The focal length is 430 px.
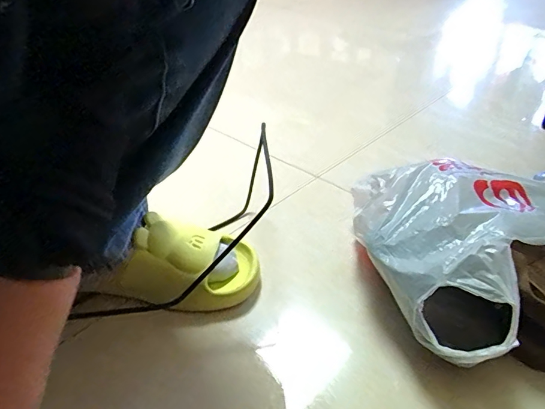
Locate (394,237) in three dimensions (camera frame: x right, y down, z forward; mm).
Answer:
(122, 33, 422)

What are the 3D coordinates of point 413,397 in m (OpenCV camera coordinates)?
(0.124, 0.170, 0.371)

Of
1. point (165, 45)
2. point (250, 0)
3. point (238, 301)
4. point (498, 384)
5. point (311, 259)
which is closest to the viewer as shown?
point (165, 45)

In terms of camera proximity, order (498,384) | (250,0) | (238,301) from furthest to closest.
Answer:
(238,301), (498,384), (250,0)

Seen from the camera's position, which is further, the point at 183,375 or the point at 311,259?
the point at 311,259

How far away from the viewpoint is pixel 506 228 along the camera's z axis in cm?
37.5

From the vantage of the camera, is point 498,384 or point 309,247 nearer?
point 498,384

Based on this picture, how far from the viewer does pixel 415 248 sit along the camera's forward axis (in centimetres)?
40.3

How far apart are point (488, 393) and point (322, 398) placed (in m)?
0.146

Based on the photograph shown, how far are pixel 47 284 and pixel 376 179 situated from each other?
14.09 inches

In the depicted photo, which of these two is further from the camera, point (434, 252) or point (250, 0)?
point (434, 252)

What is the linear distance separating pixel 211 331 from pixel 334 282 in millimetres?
145

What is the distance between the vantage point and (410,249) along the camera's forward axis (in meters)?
0.405

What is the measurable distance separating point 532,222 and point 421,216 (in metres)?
0.101

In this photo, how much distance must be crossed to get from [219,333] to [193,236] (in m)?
0.107

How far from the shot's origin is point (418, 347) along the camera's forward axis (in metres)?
0.407

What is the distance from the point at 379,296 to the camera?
1.531ft

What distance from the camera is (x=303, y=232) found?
569 mm

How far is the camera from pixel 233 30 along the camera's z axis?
1.145 ft

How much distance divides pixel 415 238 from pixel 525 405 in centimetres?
17.1

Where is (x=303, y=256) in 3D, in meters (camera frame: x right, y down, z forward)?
(0.039, 0.064, 0.528)

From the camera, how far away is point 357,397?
37.4 centimetres

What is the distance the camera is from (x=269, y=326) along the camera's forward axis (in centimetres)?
44.3
